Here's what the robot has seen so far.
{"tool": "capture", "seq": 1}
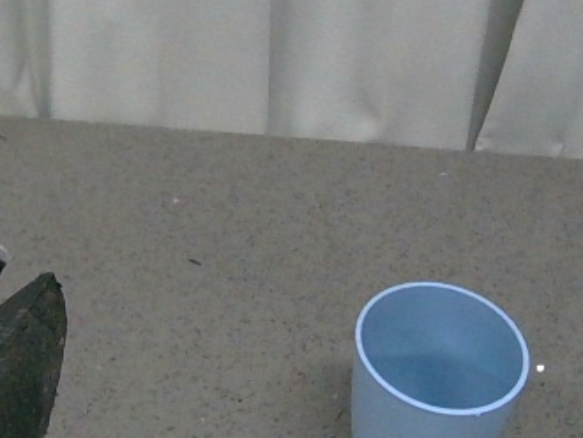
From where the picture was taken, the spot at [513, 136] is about 65.7 centimetres away.
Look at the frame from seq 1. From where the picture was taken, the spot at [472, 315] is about 35.6 centimetres away.
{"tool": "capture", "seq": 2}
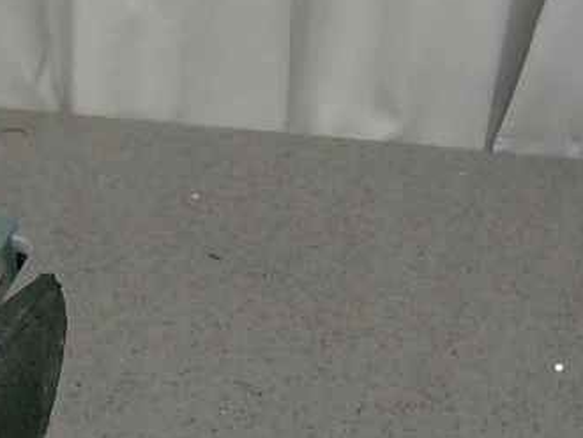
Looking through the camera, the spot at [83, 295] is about 48.2 centimetres away.
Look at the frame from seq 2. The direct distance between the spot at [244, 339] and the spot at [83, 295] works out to 11.6 centimetres.
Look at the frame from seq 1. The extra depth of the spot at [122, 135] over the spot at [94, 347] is 19.6 centimetres.
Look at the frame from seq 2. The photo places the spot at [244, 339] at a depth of 46.1 centimetres.
